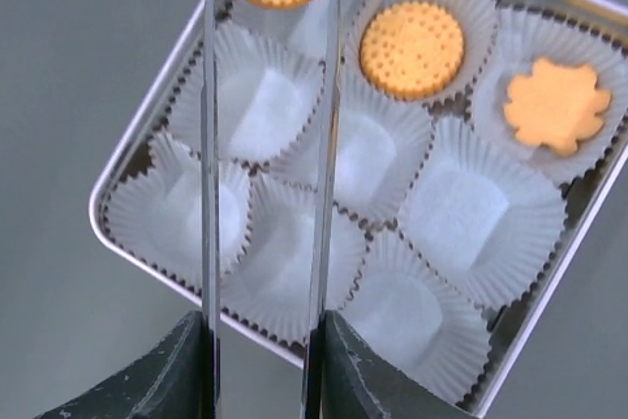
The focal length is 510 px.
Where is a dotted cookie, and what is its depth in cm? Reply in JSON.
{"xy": [412, 43], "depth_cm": 24.4}
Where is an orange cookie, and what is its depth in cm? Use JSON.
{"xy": [554, 106], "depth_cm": 22.9}
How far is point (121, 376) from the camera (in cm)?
9.6
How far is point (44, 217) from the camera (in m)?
0.280
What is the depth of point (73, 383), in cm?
26.9
